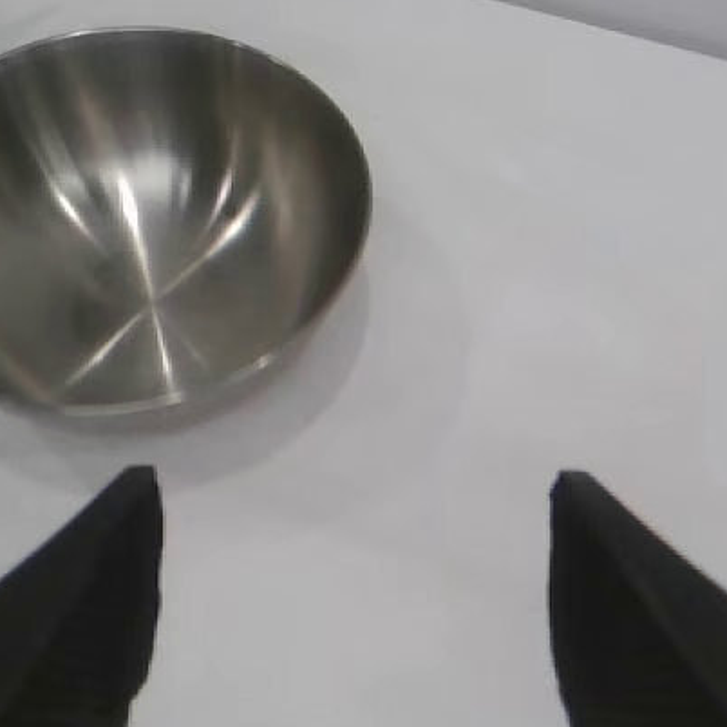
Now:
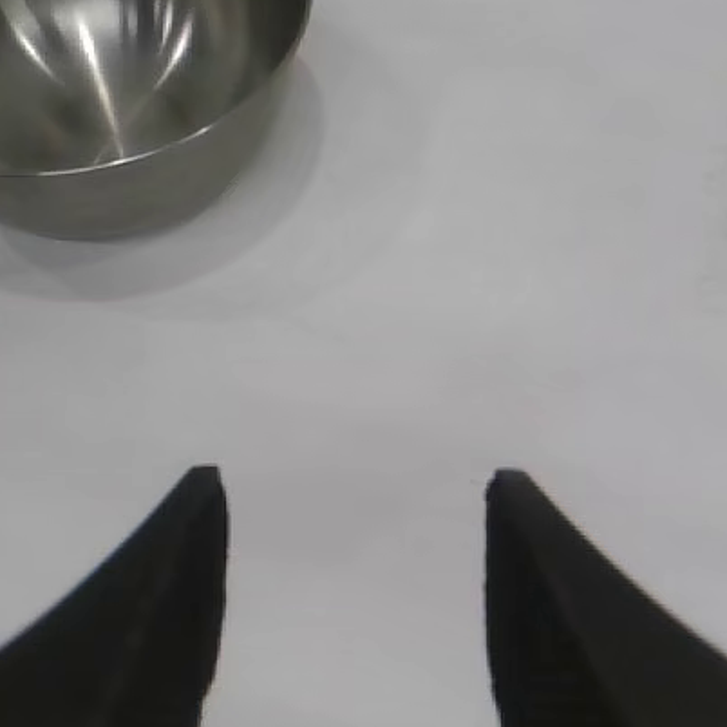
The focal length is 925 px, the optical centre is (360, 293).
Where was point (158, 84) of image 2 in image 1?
[209, 253]
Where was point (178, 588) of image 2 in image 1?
on the gripper
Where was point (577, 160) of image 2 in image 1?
[625, 382]
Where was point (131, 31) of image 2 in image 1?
[182, 194]
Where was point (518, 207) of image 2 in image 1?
[560, 432]
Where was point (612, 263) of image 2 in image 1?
[651, 510]
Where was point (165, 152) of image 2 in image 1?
[210, 395]
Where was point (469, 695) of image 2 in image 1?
out of view
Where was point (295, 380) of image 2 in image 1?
[318, 615]
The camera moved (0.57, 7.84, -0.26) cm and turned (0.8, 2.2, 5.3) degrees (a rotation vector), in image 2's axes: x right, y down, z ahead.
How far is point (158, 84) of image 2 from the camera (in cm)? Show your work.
Match in image 1: (209, 253)
Lens distortion: small
Corrected for the turn = (209, 253) rotated by (-0.8, -2.2, -5.3) degrees = (170, 282)
Shift in y = 282 - 84 = 198 px
Pixels from centre = 282 - 293 = -11 px
Depth = (focal length × move down - pixels from centre × move ahead) / shift = (925 × 7.84 - (-11) × (-0.26)) / 198 = (7252 - 2.86) / 198 = 7249.14 / 198 = 36.6 cm
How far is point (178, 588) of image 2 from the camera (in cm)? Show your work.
Match in image 1: it moves with the camera, so can't triangulate
Estimated depth ≈ 9.2 cm
